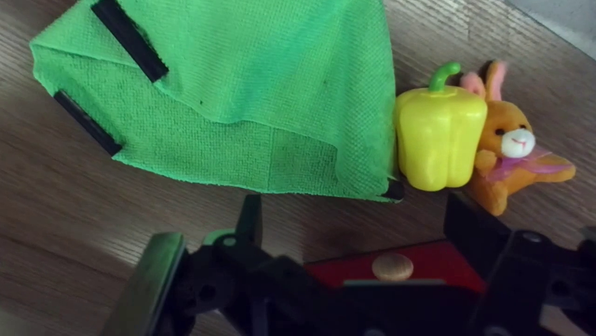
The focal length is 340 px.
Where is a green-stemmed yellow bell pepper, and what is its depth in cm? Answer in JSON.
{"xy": [439, 111], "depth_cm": 17.3}
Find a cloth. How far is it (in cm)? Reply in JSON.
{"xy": [263, 118], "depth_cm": 21.6}
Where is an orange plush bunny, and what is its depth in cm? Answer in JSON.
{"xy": [514, 164], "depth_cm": 19.4}
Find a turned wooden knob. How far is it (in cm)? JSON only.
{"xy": [389, 272], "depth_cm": 17.8}
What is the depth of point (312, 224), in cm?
24.9
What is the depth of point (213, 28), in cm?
19.0
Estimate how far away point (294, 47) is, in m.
0.20
